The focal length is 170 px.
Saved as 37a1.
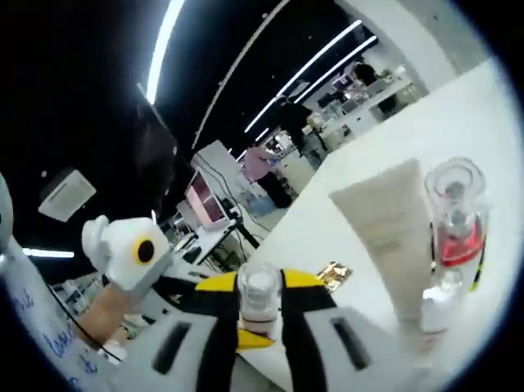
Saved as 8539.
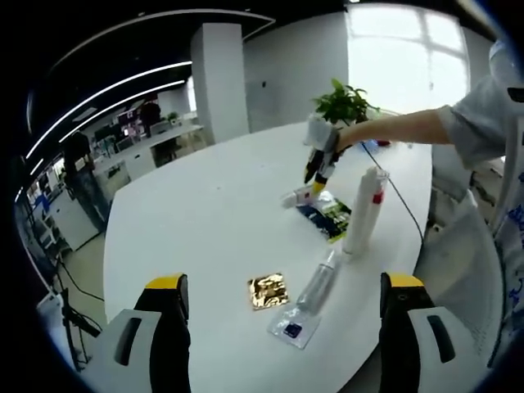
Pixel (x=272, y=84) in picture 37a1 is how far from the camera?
3.97 metres.
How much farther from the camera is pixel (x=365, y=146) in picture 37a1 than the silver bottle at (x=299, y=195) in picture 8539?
0.22 metres.
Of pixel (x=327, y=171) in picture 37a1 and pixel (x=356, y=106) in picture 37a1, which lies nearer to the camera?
Pixel (x=327, y=171) in picture 37a1.
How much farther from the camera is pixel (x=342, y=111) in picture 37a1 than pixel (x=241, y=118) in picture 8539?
0.65 metres.
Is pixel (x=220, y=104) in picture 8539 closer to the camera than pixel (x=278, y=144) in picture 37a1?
Yes.
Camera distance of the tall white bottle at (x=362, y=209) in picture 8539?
0.23 metres.
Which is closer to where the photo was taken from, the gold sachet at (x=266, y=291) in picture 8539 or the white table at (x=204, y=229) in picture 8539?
The gold sachet.
